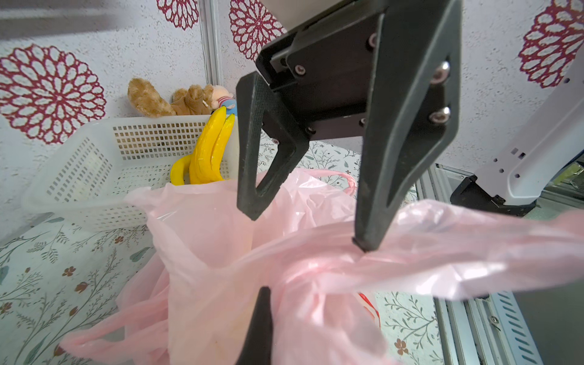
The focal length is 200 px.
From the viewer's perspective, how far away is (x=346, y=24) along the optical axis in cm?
8.0

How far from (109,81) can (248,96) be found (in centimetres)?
54.1

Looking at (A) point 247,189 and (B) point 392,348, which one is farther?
(B) point 392,348

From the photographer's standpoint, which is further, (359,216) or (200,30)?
(200,30)

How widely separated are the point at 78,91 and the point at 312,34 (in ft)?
1.793

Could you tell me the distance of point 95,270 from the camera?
33.5 centimetres

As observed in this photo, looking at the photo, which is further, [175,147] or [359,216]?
[175,147]

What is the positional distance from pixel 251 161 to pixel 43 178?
42.1 centimetres

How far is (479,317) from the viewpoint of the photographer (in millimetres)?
326

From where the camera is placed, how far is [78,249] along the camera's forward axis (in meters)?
0.358

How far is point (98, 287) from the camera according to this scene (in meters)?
0.318

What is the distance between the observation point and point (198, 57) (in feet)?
2.214

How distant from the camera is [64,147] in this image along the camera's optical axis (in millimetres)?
388

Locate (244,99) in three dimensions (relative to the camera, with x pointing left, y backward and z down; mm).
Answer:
(18, -112, -41)

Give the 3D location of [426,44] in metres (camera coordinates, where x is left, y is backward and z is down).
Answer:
(-0.045, -0.061, -0.038)

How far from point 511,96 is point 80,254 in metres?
0.972

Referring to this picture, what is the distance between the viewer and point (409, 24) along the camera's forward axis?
65mm

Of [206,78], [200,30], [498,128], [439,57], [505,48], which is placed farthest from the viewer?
[206,78]

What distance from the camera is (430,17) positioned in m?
0.061

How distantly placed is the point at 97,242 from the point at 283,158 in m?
0.419

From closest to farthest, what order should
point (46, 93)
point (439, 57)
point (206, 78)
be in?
point (439, 57), point (46, 93), point (206, 78)

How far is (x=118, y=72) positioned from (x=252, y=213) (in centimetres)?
56.9

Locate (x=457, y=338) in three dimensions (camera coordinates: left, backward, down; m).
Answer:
(-0.269, -0.304, 0.221)
